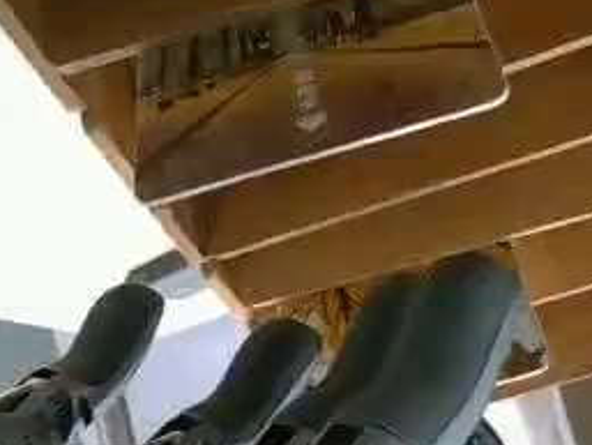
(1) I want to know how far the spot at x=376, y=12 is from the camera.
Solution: 0.152 m.
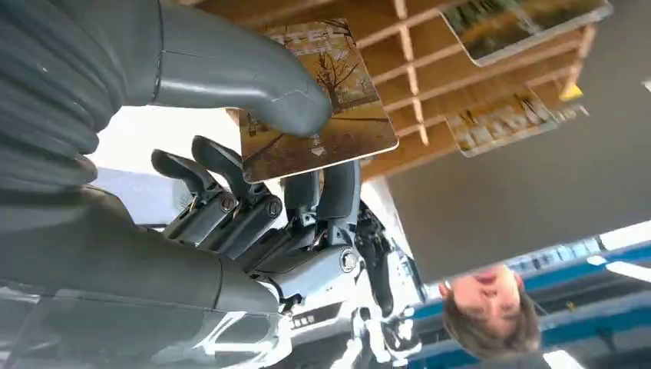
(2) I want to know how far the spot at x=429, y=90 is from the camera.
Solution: 0.198 m.
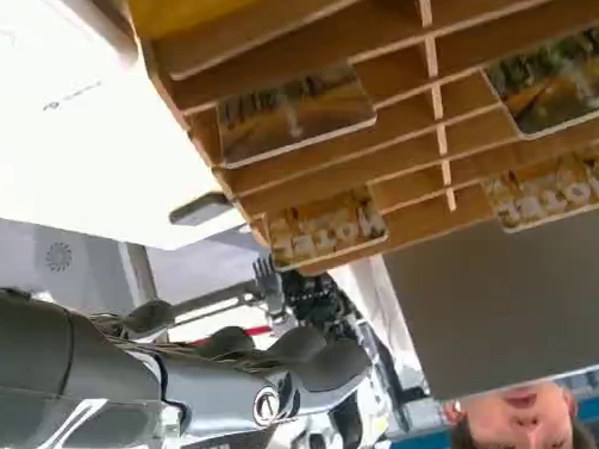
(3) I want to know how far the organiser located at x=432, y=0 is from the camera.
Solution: 0.192 m.
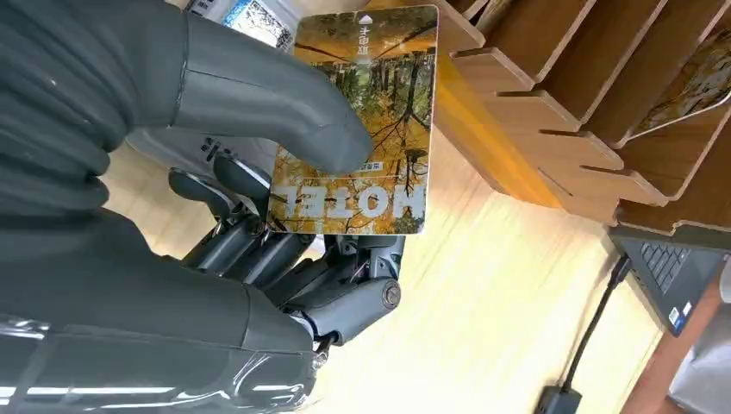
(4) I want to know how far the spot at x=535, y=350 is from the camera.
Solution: 0.361 m.
